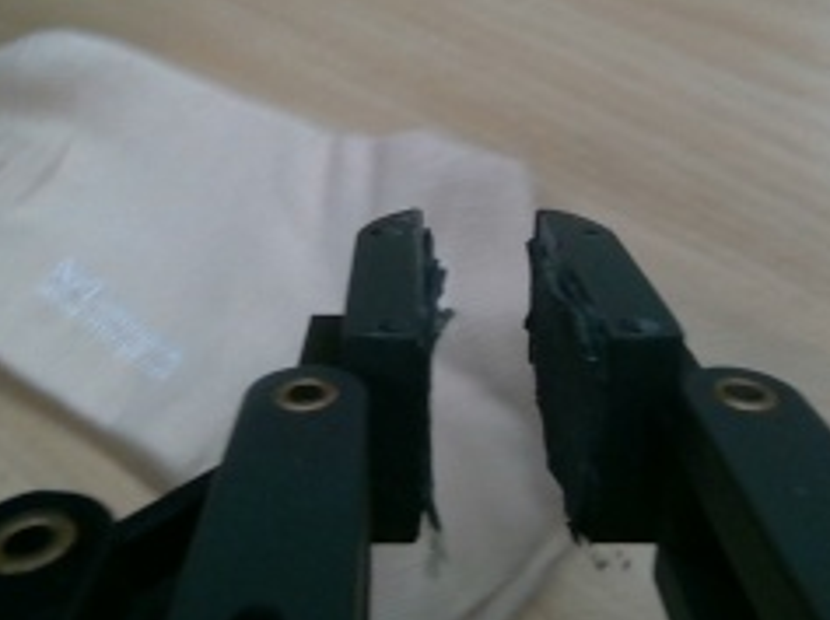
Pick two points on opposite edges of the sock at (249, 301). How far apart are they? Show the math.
True size ≈ 9.2 cm
Edge pixels: (136, 453), (371, 138)
Size in the image = sqrt((371 - 136)^2 + (453 - 138)^2) = 393 px
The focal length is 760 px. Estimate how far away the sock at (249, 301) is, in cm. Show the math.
Distance = focal length * true size / size in the image = 760 * 9.2 / 393 = 17.8 cm
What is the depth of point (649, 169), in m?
0.18
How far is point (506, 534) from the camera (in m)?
0.14
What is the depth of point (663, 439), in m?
0.07
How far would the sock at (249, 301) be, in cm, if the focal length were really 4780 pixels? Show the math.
Distance = focal length * true size / size in the image = 4780 * 9.2 / 393 = 111.9 cm
